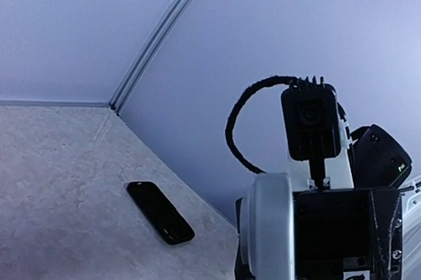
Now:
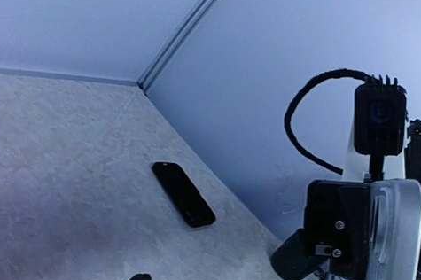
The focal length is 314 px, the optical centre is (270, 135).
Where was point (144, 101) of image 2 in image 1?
[117, 122]
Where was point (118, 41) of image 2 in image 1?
[85, 63]
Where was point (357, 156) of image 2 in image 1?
moved
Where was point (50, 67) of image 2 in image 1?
[19, 95]
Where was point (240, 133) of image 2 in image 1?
[214, 145]
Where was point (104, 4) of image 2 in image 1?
[67, 28]
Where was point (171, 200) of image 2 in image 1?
[148, 219]
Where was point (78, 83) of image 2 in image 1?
[48, 109]
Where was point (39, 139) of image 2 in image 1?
[11, 168]
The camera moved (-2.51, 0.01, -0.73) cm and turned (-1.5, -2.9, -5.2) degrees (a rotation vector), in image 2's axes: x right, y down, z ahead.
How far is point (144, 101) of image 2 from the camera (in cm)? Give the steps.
Same point in image 1: (117, 122)
Lens distortion: too large to triangulate
Estimated depth ≈ 76.7 cm
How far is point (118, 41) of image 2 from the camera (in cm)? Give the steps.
Same point in image 1: (85, 63)
Lens distortion: too large to triangulate
Estimated depth ≈ 66.4 cm
